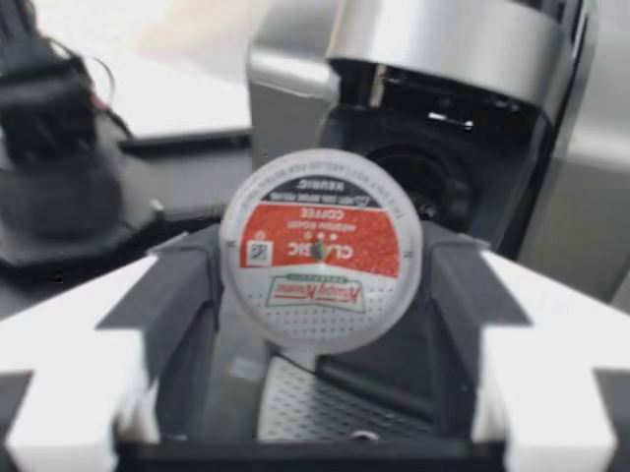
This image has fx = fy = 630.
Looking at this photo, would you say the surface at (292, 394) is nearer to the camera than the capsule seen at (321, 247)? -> No
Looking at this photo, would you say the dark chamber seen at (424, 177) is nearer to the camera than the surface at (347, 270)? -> No
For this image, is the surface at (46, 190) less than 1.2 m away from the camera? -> Yes
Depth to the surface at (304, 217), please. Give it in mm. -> 118
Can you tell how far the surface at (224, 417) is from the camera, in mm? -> 500
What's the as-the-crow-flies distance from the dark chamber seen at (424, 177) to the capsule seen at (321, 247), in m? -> 0.176
